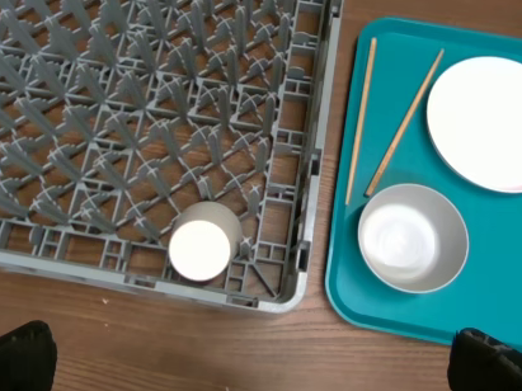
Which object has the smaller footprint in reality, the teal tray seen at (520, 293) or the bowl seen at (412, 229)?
bowl
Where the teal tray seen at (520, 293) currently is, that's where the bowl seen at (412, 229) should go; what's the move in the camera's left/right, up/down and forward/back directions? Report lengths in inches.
right 4.9; down 3.0; back 0.4
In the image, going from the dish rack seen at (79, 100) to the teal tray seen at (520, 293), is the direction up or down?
down
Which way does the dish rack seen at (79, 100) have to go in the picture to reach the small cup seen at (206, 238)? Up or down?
down
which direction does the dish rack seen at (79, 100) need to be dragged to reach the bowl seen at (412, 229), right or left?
right
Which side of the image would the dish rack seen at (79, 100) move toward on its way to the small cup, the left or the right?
right
